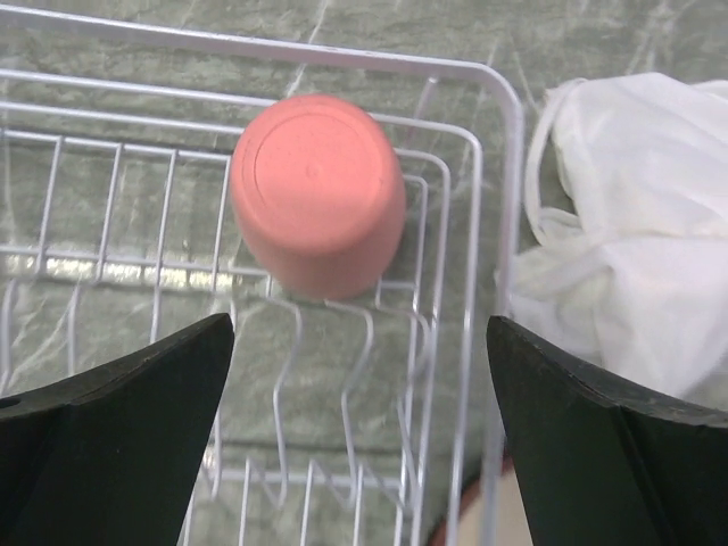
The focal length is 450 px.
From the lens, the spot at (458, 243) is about 28.0 cm away.
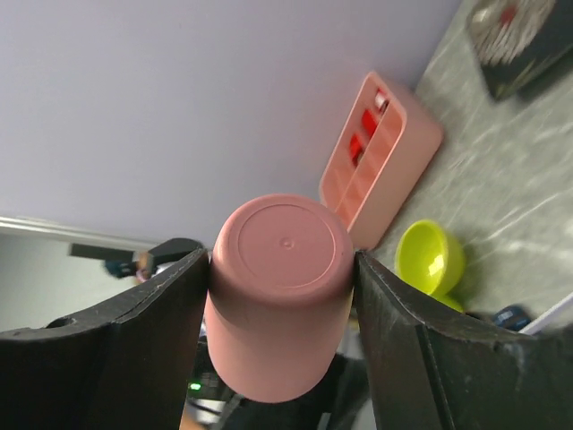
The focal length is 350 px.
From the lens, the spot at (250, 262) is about 13.1 cm away.
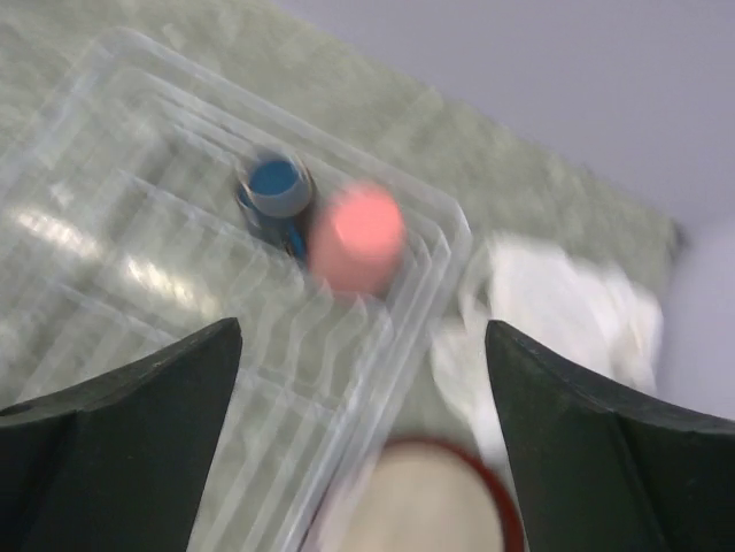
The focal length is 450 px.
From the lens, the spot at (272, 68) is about 47.6 cm away.
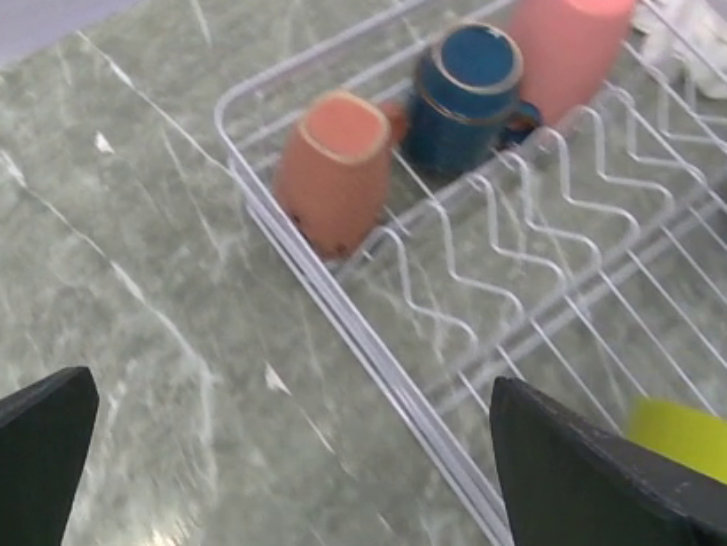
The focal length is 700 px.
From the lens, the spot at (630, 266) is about 48.9 cm away.
